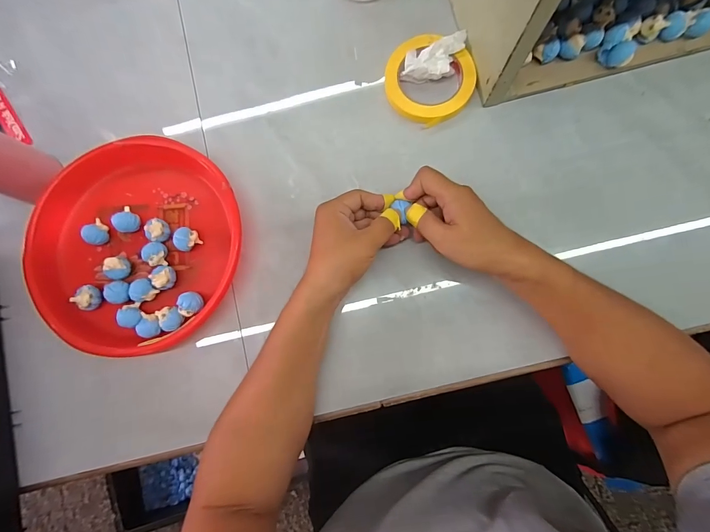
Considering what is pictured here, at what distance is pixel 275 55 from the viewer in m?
0.479

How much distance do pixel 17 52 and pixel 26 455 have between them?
52.1cm

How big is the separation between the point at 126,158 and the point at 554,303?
1.661 ft

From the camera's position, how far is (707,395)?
32.2 cm

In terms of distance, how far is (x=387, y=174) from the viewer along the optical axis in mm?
441

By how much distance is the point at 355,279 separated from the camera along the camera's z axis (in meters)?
0.358

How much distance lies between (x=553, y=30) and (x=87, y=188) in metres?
0.590

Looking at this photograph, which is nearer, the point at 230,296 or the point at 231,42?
the point at 230,296

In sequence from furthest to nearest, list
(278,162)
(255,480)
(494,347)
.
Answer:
(278,162), (494,347), (255,480)

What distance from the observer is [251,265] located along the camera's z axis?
43.4cm

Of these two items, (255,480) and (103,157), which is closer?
(255,480)

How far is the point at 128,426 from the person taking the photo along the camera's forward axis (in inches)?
17.06

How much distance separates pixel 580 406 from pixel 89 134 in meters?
0.894

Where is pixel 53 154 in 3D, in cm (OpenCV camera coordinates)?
(-39.3, -14.5, 46.0)

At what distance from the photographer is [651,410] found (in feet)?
1.108

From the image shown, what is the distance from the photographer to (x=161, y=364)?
0.457 m

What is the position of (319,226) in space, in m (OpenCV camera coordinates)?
(-0.037, -0.041, 0.370)

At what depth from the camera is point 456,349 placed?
413 mm

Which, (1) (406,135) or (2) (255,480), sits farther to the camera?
(1) (406,135)

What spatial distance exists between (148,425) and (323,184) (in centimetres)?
37.0

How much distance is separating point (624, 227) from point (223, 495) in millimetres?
508

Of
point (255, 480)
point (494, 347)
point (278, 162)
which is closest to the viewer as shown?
point (255, 480)

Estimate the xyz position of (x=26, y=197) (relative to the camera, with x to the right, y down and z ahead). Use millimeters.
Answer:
(-388, -81, 419)
